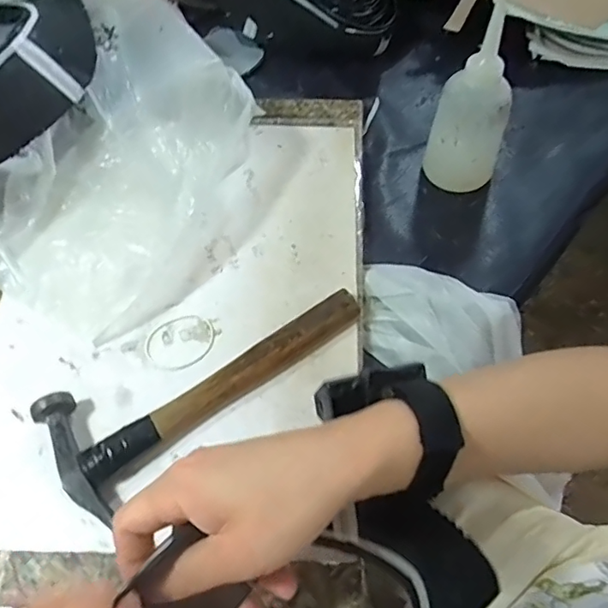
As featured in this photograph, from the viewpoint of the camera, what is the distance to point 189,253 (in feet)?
1.497

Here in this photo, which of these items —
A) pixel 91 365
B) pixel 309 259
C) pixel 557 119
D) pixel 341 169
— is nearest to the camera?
pixel 91 365

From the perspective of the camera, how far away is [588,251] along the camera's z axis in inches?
51.38

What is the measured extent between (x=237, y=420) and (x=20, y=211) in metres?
0.255

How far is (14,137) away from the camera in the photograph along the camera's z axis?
43.8 centimetres

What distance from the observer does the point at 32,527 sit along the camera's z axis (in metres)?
0.353

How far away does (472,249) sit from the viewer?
479mm

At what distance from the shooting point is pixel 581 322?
125.8 centimetres

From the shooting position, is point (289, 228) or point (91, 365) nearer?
point (91, 365)

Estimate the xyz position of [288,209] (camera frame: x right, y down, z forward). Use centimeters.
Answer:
(-1.4, -8.4, 48.4)

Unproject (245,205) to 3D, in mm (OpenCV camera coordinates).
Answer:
(-52, -88, 484)

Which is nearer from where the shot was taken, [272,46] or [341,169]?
[341,169]

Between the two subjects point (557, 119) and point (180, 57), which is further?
point (557, 119)

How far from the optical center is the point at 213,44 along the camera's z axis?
1.988 feet

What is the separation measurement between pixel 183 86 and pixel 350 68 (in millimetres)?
190

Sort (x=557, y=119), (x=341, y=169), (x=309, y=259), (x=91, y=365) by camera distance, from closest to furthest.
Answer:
(x=91, y=365)
(x=309, y=259)
(x=341, y=169)
(x=557, y=119)

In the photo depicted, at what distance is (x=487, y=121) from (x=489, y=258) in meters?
0.117

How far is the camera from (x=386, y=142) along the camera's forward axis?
540 millimetres

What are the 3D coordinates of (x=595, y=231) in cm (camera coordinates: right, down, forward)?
(66.7, -16.5, 124.8)

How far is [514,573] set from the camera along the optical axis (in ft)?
1.486

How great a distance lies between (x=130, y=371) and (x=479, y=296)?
0.278 metres

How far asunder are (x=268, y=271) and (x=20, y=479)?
0.767 ft

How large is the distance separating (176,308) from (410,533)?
24.3 cm
